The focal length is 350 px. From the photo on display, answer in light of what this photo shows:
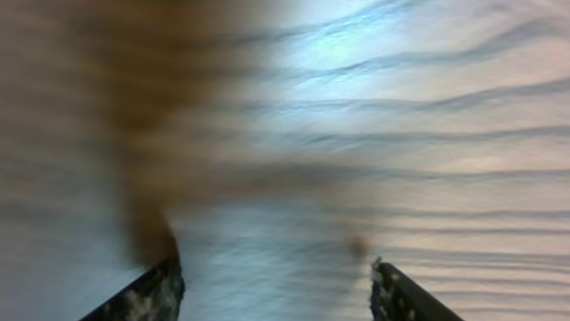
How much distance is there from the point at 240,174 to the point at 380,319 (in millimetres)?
50

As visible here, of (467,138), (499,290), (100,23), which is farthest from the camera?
(499,290)

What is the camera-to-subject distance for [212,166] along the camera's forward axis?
0.086 metres

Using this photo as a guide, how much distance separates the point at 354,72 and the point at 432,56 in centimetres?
2.0

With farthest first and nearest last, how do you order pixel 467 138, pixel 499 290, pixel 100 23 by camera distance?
1. pixel 499 290
2. pixel 467 138
3. pixel 100 23

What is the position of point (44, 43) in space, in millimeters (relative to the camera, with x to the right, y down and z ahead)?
(-51, -25, 71)

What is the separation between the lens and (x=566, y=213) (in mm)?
109

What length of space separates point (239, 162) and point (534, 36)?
81 millimetres

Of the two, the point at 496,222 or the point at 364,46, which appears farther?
the point at 496,222

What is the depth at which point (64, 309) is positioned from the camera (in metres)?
0.095

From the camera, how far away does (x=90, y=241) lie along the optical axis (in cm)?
8.9

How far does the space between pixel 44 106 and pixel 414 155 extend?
91 millimetres

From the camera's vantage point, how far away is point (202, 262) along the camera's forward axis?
3.79 inches

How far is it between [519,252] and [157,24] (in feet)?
0.411

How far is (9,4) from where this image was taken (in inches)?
2.66

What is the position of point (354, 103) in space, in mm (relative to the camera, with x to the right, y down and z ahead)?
(17, -14, 86)

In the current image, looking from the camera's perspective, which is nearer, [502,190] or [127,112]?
[127,112]

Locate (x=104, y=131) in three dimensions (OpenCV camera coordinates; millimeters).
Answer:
(-42, -7, 79)

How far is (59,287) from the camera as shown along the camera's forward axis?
0.304 feet

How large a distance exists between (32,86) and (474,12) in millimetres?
103

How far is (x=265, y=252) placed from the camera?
0.098m

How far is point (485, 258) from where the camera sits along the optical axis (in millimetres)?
111

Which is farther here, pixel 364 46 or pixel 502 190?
pixel 502 190
